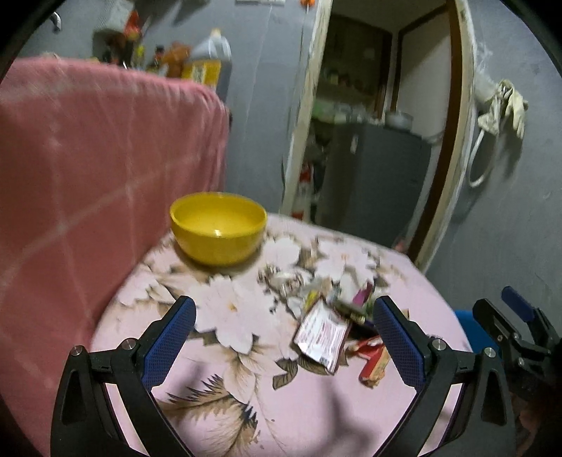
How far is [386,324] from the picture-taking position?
0.092m

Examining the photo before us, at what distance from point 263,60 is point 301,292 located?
26.74 inches

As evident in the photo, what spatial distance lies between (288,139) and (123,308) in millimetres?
639

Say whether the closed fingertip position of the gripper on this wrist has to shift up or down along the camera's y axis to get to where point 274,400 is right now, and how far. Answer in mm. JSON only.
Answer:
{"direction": "down", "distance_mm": 91}

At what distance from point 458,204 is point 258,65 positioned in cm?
97.5

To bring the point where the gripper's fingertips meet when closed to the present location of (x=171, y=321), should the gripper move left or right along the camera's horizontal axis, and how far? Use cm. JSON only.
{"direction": "left", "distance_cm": 4.9}

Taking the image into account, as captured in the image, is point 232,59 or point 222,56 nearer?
point 222,56

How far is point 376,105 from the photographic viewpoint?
62.31 inches

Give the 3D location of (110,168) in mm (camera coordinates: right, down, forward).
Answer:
(-161, -64, 146)

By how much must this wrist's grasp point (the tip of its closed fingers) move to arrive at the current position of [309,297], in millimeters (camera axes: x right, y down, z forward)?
(28, 27, 82)

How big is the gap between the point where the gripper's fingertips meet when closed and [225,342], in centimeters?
9.2

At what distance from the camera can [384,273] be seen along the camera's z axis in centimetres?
30.2

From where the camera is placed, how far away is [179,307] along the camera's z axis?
0.093 meters

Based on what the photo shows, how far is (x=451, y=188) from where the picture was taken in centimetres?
71.0

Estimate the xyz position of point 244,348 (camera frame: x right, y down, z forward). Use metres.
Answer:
(-0.034, 0.101, 0.174)

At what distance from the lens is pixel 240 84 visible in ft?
1.785

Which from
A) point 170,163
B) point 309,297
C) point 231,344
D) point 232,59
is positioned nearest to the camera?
point 231,344

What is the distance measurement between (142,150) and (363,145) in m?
1.025

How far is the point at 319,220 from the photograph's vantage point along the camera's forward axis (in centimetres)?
153.7

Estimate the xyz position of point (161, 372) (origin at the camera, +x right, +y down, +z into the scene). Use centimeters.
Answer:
(-4.9, 5.5, 6.4)

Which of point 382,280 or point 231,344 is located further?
point 382,280

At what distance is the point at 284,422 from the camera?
4.55 inches

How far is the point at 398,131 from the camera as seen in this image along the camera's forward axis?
935 mm

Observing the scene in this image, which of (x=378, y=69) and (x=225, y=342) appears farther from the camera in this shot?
(x=378, y=69)

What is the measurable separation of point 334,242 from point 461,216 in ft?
2.772

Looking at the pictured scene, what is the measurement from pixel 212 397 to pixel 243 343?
0.207 feet

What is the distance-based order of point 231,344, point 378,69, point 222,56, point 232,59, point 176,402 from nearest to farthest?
point 176,402
point 231,344
point 222,56
point 232,59
point 378,69
